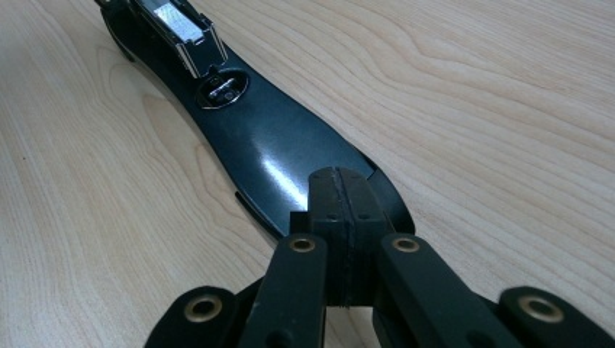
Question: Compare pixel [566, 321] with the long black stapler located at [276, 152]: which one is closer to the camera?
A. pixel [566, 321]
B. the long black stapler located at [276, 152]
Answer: A

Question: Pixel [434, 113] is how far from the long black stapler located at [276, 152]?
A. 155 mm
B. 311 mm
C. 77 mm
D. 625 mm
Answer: C

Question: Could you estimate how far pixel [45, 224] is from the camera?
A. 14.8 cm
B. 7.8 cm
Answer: A

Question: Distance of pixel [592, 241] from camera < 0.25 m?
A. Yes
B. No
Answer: A

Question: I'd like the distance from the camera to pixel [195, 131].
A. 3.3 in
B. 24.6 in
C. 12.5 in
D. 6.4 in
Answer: D

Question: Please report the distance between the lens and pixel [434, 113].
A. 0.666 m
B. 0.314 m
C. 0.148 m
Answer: C

